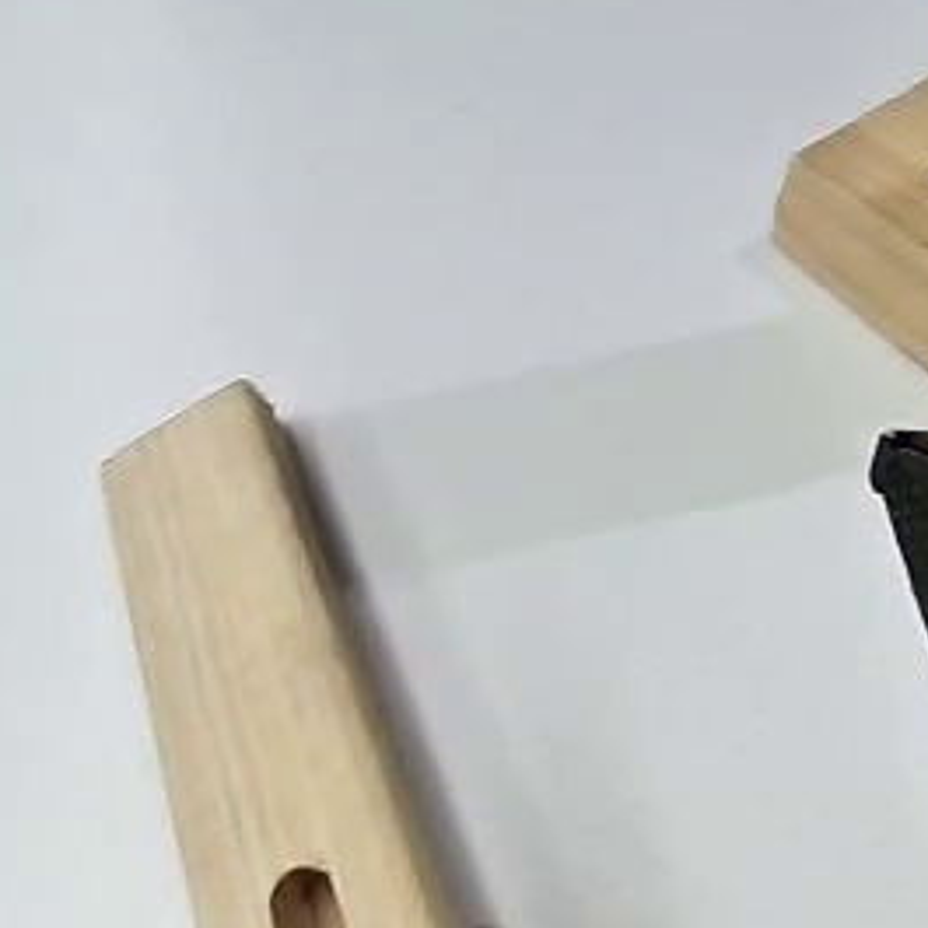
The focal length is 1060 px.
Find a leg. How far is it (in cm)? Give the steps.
Position in the image: (285, 849)
Edges: (178, 830), (395, 752)
Span in the image = √((395 − 178)² + (830 − 752)²) = 231 px
Physical span ≈ 3.6 cm
Depth = focal length × physical span ÷ span in the image = 1060 × 3.6 ÷ 231 = 16.5 cm
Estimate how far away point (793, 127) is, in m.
0.249
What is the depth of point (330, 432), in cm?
22.3
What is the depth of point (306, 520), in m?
0.199
